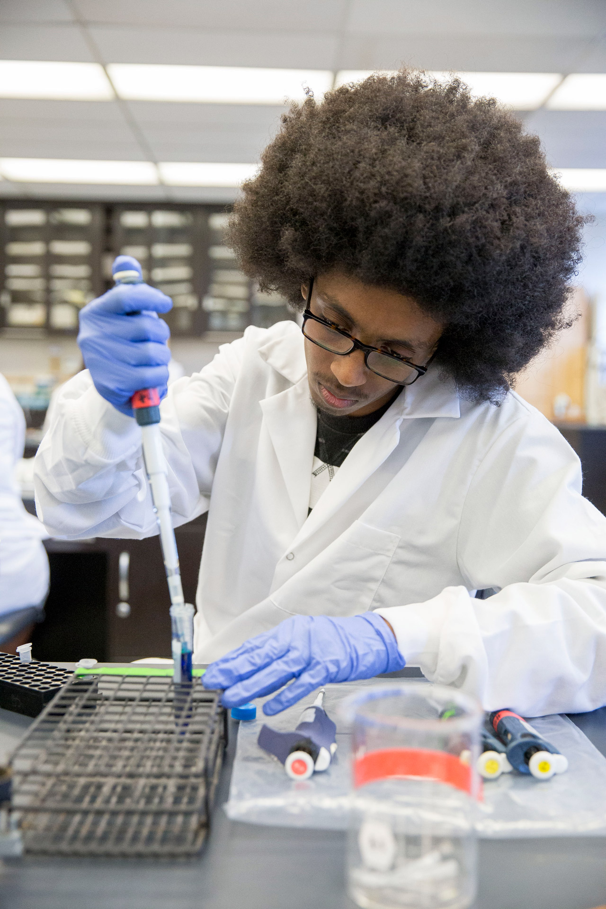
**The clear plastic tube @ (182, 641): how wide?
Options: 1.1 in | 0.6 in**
0.6 in

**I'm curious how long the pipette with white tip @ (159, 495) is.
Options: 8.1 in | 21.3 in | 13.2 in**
13.2 in

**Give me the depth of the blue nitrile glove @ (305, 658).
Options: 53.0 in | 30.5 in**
30.5 in

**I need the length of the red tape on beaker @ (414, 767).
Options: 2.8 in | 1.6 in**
2.8 in

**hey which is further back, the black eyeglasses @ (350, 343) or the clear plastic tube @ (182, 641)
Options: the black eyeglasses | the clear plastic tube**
the black eyeglasses

